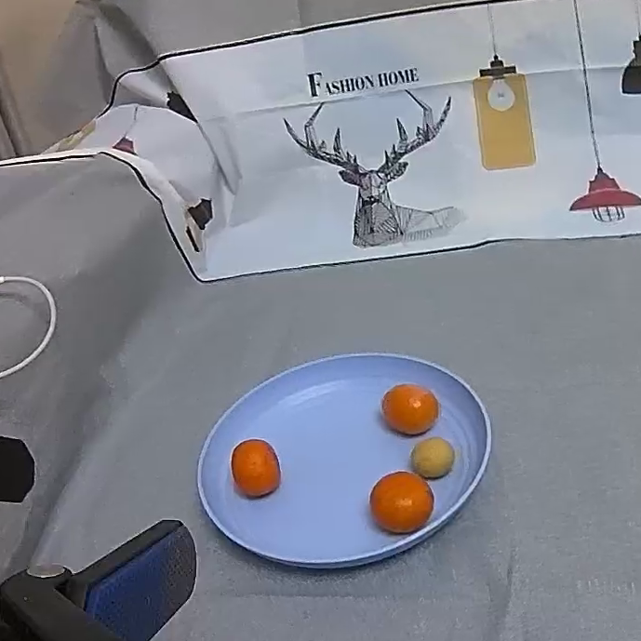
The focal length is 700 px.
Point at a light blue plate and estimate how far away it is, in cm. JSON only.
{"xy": [316, 412], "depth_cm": 50.7}
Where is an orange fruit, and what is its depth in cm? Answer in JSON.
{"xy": [399, 497], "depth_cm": 40.3}
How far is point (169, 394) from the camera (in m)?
0.568
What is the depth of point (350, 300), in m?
0.641
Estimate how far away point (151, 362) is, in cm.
60.0
